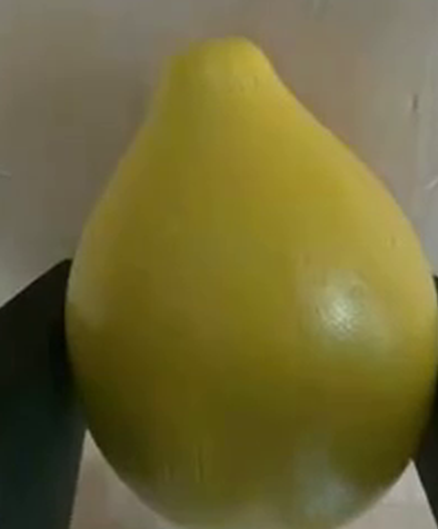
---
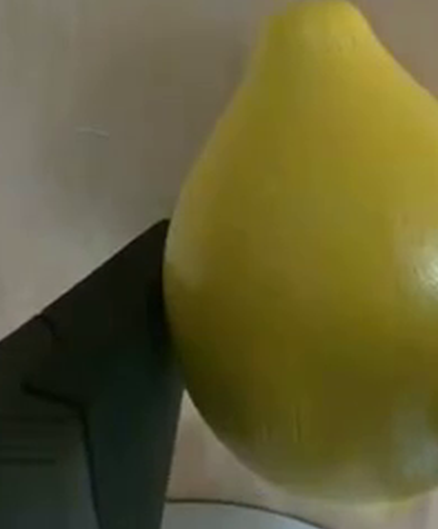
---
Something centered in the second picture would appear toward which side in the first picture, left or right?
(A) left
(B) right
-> A
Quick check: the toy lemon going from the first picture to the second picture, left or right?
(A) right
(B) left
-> A
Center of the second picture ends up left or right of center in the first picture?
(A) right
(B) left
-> B
